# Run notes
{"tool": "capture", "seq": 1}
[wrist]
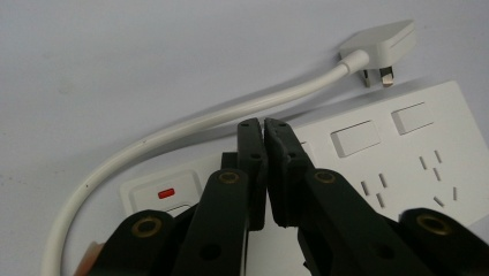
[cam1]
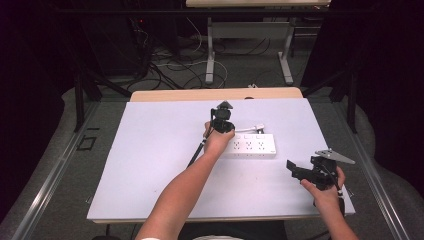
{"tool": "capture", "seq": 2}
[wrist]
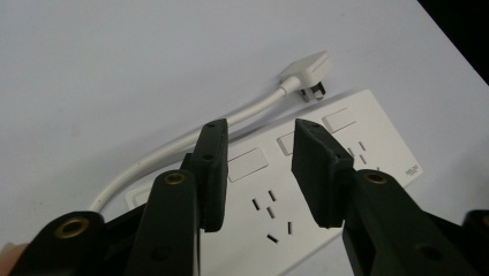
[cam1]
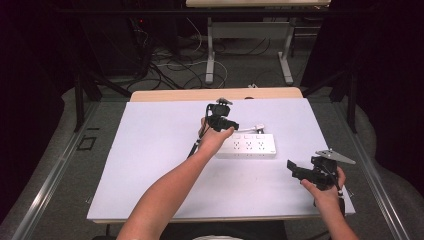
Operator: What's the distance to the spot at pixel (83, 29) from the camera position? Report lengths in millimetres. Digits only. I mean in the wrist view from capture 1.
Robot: 135
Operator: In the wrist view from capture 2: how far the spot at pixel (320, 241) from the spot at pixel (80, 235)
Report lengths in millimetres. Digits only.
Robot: 148
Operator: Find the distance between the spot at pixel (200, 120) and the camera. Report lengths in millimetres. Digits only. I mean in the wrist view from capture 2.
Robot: 198
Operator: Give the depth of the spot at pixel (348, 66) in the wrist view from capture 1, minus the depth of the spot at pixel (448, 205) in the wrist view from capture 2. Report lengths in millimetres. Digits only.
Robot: -89
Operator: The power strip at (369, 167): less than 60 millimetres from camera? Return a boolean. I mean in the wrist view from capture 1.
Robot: False
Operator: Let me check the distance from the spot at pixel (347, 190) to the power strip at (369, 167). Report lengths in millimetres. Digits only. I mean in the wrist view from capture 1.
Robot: 78
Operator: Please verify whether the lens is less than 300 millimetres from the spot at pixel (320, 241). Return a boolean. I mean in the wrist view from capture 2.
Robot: True
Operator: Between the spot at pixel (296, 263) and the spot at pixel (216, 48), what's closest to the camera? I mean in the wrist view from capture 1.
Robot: spot at pixel (296, 263)
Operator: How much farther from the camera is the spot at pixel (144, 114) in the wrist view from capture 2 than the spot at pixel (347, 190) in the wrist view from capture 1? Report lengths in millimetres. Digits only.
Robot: 121
